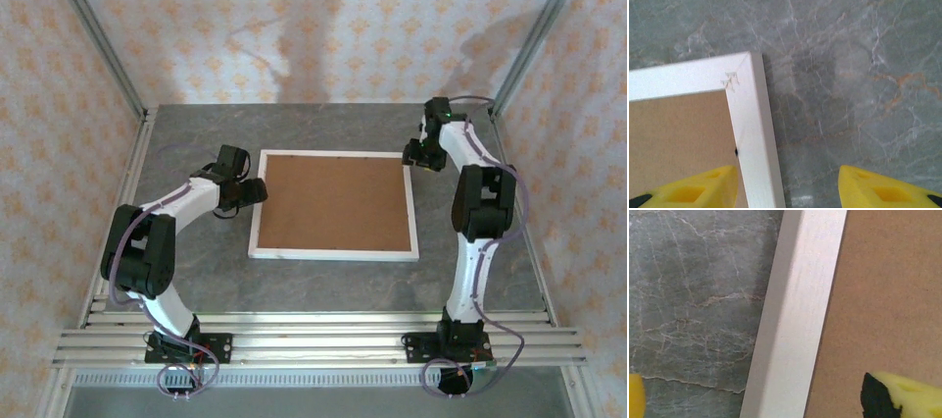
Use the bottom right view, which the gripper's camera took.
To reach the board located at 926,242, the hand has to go right.
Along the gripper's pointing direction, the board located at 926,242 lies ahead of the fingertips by 3in.
